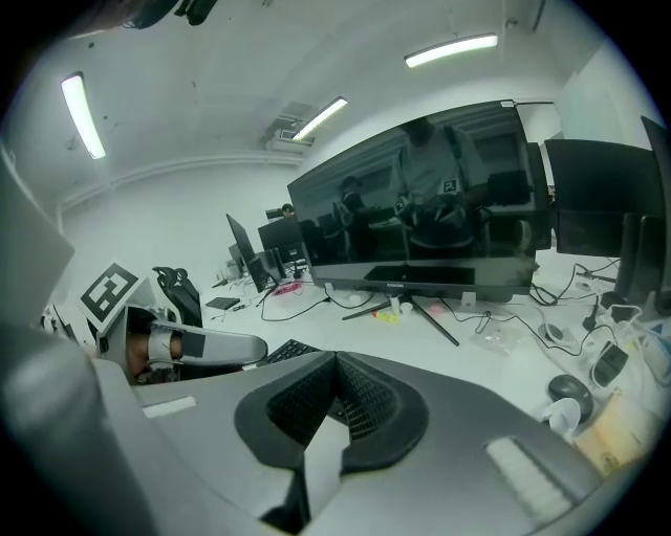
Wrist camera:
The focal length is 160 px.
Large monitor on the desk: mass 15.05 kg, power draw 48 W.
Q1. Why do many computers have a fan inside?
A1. The fan moves air past the hot parts to keep them from overheating.

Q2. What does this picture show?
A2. It shows a gripper's view of a cluttered white desk with a large dark monitor, other screens and loose cables.

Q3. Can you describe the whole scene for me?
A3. A wide fisheye view shows a white desk in a bright room, with a large dark monitor in the middle and more screens around it. Cables, a mouse and other small items are scattered across the desk, and a grey gripper with dark jaws fills the foreground. Another gripper-like device with a black-and-white square marker is on the left, and people are reflected in the big screen.

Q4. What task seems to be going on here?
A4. Possibly handling something at a desk with grippers

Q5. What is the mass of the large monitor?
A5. 15.05 kg

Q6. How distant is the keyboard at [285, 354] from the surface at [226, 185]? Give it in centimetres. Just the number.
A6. 351.3

